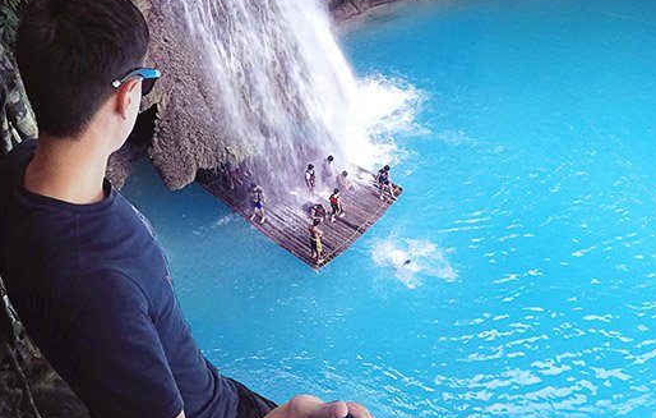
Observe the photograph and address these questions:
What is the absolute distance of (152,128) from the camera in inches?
269

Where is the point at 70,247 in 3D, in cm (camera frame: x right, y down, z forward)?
(-49, 7, 178)

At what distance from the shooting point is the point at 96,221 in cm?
182

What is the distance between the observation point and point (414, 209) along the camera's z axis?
7.49m

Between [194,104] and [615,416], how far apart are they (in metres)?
3.67

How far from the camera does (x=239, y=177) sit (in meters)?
7.49

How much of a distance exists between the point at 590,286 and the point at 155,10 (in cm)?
385

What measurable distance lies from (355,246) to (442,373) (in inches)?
52.3

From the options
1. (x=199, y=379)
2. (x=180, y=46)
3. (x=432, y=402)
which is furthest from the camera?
(x=180, y=46)

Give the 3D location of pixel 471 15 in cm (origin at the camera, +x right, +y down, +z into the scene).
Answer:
(156, -209, 1009)

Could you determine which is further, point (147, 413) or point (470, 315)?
point (470, 315)

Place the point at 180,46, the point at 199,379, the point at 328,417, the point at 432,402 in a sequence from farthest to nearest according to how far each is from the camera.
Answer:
the point at 180,46
the point at 432,402
the point at 199,379
the point at 328,417

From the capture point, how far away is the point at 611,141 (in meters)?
8.39

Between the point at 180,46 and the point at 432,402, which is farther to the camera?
the point at 180,46

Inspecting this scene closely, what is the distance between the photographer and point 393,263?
22.9 feet

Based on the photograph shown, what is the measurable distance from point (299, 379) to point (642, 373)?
2321 millimetres

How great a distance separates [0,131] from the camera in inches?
86.1

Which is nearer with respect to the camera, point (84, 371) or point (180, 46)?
point (84, 371)

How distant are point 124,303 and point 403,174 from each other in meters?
6.17

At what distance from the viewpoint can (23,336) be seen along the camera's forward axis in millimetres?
2625

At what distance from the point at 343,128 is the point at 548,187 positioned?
1.81 metres

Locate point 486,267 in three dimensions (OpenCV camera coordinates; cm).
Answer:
(118, 43, 700)

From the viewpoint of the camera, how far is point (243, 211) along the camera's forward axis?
730 centimetres
